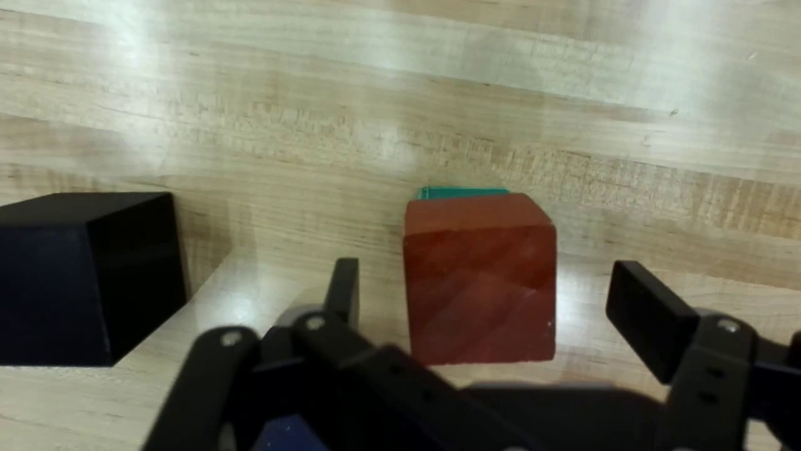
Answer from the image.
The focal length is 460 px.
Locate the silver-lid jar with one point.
I don't see the silver-lid jar anywhere in the frame.
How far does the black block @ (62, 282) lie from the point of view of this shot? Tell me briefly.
Looks like 7.5 inches.
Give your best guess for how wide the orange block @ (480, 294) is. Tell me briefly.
Around 1.8 inches, I'd say.
